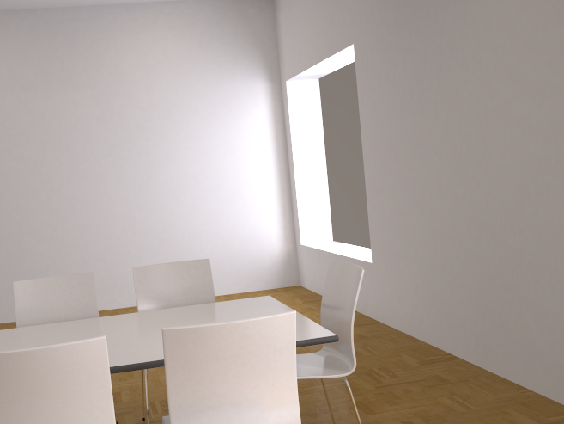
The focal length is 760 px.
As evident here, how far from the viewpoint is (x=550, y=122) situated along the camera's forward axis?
13.5 feet

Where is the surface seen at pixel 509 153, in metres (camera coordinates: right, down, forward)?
(1.31, -0.34, 4.52)

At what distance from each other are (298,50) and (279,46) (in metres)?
0.79

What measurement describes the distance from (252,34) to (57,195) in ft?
9.79

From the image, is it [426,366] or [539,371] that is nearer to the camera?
[539,371]

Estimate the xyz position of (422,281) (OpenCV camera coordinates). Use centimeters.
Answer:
(107, 53, 585)

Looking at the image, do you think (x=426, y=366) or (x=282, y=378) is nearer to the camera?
(x=282, y=378)

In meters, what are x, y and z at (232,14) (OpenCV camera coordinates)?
(-0.59, -2.33, 9.05)

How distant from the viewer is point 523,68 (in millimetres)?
4297

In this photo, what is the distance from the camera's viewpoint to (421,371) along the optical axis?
5125 mm

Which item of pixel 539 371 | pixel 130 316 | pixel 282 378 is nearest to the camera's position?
pixel 282 378

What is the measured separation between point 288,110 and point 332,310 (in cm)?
543

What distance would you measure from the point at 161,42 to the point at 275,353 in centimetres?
679

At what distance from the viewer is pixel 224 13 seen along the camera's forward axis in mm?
9029

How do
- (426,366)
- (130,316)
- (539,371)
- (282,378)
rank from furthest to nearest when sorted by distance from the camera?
1. (426,366)
2. (539,371)
3. (130,316)
4. (282,378)

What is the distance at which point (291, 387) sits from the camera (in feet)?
9.00

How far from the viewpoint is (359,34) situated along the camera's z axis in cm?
660

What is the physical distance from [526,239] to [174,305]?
2078 mm

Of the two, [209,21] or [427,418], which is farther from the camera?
[209,21]

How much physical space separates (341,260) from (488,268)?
290 cm

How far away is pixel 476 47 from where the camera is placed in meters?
4.75

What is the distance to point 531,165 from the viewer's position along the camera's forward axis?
4.31 m

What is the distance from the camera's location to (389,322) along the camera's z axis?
6603 mm
